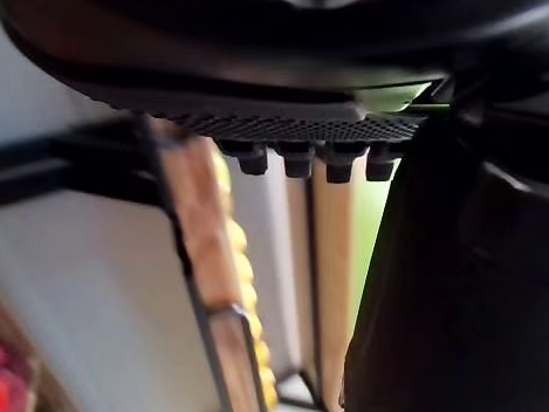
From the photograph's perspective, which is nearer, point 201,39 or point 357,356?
point 201,39

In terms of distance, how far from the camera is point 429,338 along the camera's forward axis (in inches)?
2.49

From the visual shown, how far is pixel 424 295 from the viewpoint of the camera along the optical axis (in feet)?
0.207

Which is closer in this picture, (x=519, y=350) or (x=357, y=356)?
(x=519, y=350)

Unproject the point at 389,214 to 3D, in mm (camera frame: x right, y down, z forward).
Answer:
(24, 2, 72)

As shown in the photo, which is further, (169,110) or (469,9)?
(169,110)

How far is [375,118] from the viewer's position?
0.071 metres

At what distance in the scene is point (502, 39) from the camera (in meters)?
0.043

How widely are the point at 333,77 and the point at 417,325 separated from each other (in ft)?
0.159

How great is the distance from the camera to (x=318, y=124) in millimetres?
71

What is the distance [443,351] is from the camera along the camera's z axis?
0.203 ft

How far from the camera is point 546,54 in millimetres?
45

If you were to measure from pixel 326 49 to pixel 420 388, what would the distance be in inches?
2.56

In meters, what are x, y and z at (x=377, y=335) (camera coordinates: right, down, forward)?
(0.023, 0.029, 0.076)

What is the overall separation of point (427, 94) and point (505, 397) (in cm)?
5.5

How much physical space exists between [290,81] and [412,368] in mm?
59

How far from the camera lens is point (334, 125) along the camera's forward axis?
0.245 feet

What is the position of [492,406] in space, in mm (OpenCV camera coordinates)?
(39, 36, 59)

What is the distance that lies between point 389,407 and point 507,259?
1.79 inches

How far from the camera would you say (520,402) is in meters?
0.057
